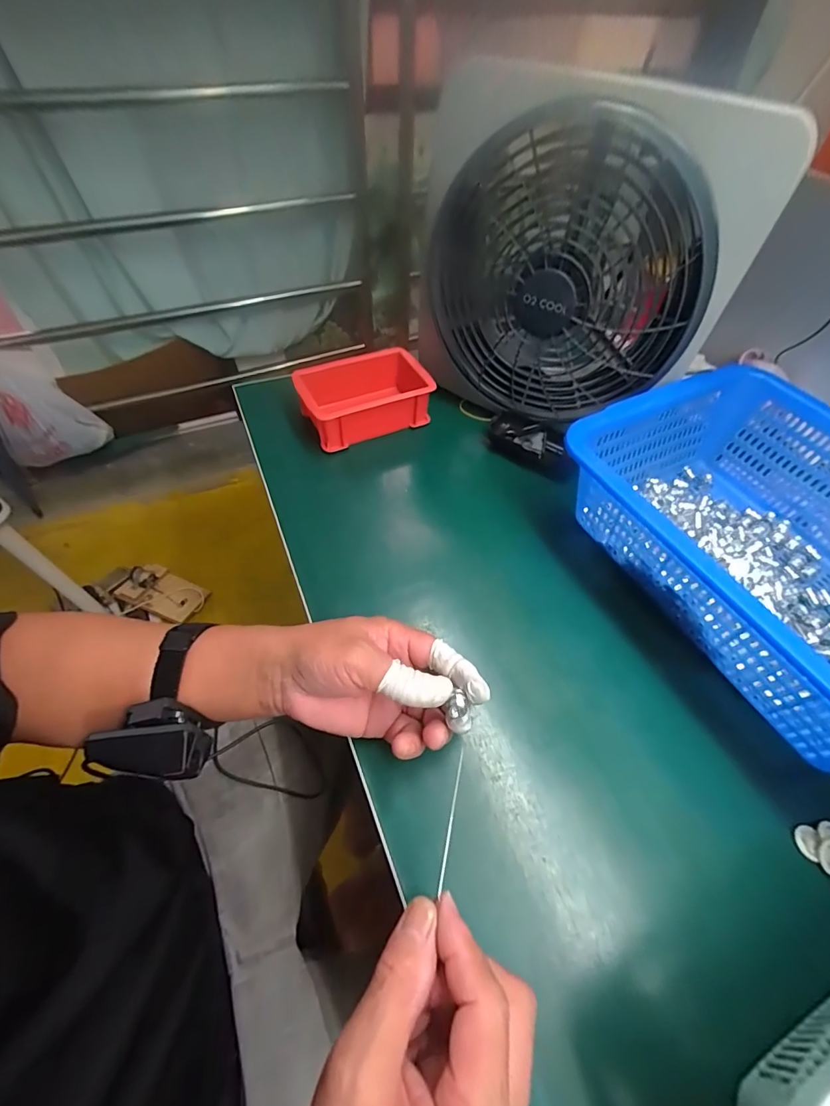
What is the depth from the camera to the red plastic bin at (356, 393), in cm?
52.0
